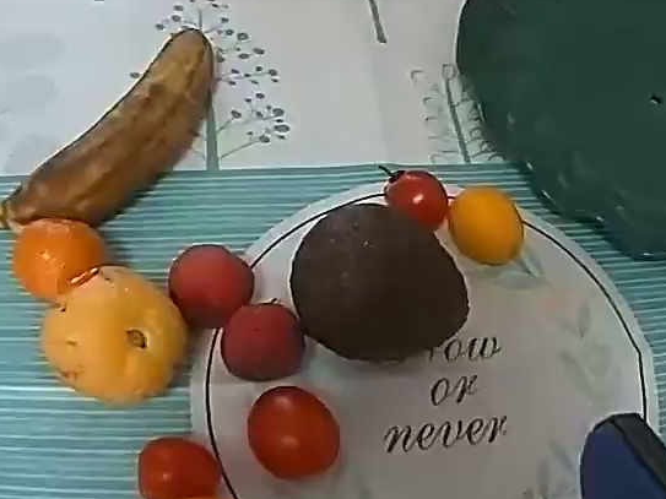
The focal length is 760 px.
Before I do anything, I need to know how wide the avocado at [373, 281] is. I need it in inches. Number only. 2.5
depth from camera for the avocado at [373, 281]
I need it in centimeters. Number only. 27.8
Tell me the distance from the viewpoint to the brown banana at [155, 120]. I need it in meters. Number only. 0.346
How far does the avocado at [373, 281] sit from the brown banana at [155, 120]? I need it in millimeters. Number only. 132
